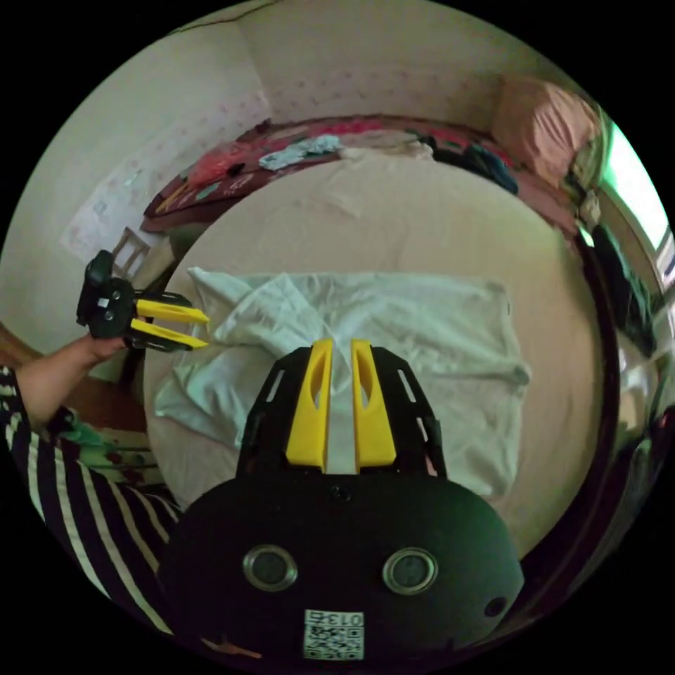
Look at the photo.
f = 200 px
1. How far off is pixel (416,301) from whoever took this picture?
28.0 centimetres
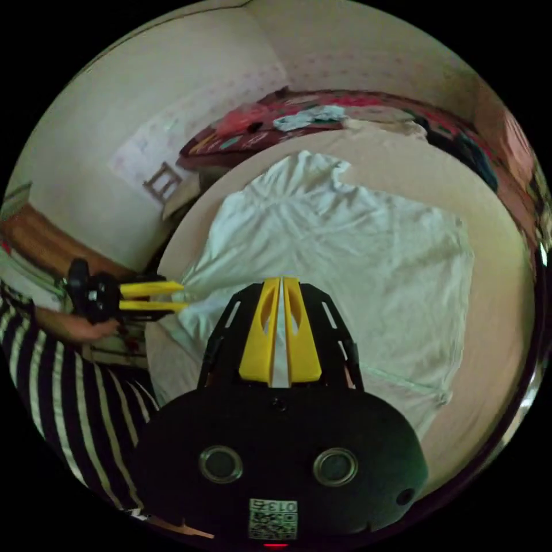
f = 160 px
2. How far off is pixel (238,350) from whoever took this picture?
6.8 centimetres
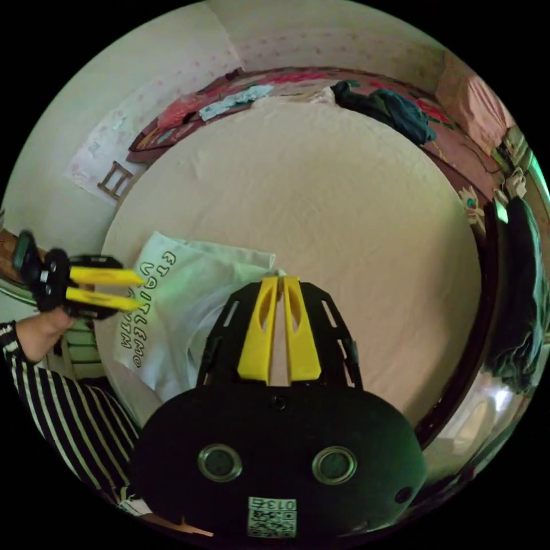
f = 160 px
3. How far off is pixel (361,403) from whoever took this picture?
4.2 centimetres
